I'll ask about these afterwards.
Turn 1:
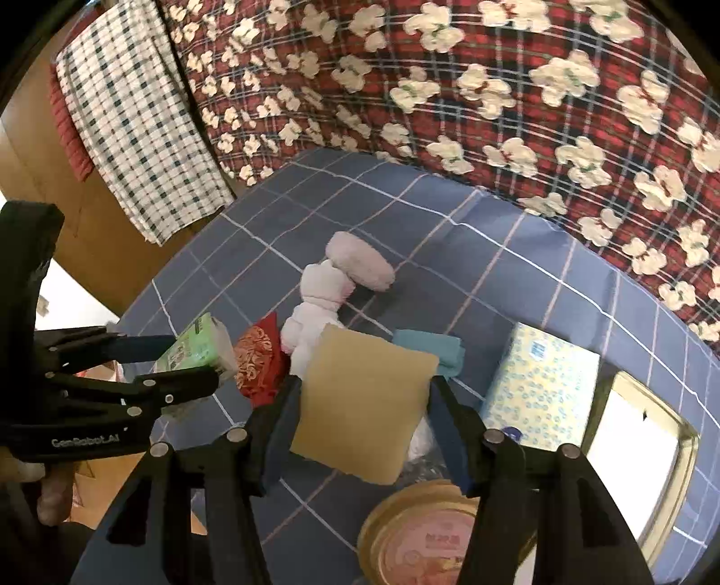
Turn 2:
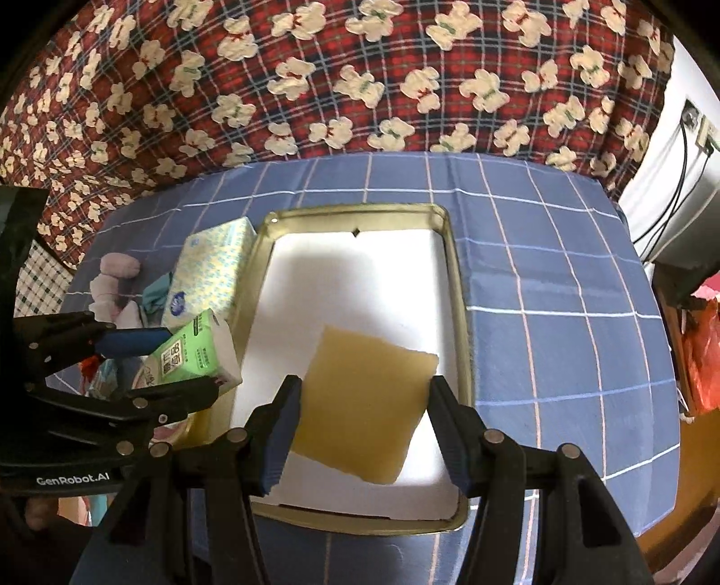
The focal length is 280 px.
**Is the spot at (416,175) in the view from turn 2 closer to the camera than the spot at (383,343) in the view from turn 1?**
nope

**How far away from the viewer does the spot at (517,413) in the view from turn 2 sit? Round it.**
20 cm

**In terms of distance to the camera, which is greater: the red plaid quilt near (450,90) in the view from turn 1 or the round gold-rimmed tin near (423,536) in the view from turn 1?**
the red plaid quilt

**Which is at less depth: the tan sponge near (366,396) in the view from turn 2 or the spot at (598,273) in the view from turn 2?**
the tan sponge near (366,396) in the view from turn 2

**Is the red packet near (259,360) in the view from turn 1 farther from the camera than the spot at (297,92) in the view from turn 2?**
nope

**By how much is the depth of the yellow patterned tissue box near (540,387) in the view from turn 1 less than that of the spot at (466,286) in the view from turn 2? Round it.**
9 cm

